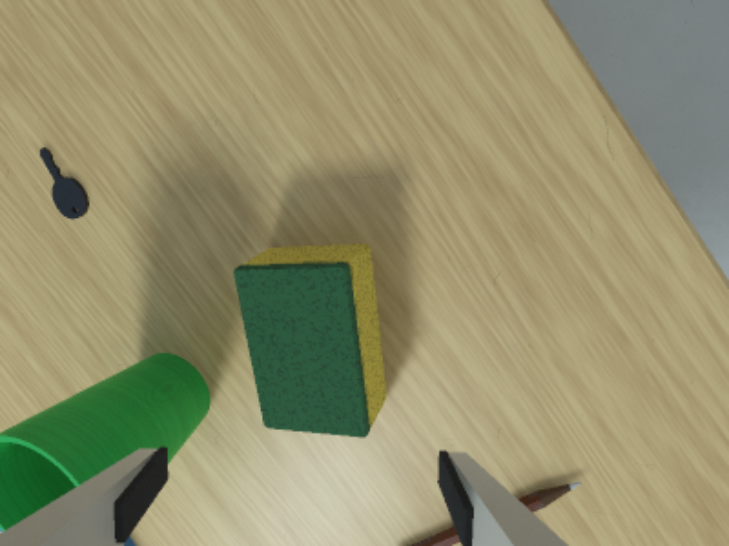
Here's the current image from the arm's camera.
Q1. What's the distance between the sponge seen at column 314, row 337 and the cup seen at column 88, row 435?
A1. That's roughly 11.9 cm.

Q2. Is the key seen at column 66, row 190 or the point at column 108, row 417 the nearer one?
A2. It looks like the point at column 108, row 417 is nearer.

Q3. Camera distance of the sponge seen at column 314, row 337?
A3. About 25.9 cm.

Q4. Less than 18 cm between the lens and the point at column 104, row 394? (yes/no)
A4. no

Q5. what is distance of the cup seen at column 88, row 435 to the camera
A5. The cup seen at column 88, row 435 sits about 25.1 cm away.

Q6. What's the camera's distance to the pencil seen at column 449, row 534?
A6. 31.1 cm from the camera.

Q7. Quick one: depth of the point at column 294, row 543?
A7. Somewhere near 36.2 cm.

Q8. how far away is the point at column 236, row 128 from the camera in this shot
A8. Close to 28.1 cm.

